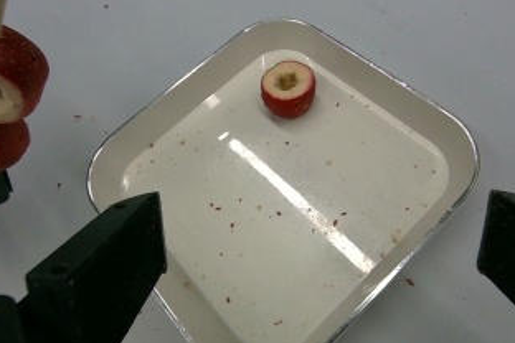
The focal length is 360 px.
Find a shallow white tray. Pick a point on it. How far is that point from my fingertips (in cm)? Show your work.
Where the fingertips would meet: at (316, 202), depth ≈ 11.2 cm
Shallow white tray: at (441, 140), depth ≈ 17.2 cm
Forward = object depth - fingertip depth = 17.2 - 11.2 = 6.0 cm
Right of the fingertips ≈ 6.5 cm
Down from the fingertips ≈ -2.6 cm
Total distance = sqrt(forward^2 + right^2 + down^2) = sqrt(6.0^2 + 6.5^2 + (-2.6)^2) = 9.2 cm
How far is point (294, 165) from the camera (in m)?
0.184
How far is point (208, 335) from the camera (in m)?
0.152
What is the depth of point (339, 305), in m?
0.152
